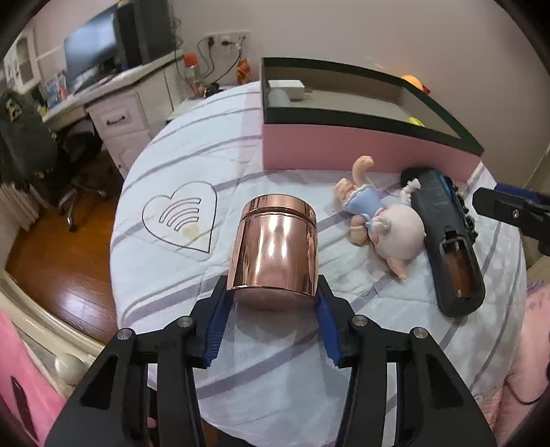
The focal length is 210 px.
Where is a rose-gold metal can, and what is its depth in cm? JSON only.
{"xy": [274, 269], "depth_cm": 9.2}
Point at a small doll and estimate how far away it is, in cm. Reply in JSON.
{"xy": [394, 228], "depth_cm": 11.6}
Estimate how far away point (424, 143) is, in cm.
15.6
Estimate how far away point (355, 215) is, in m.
0.14
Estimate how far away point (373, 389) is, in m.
0.04
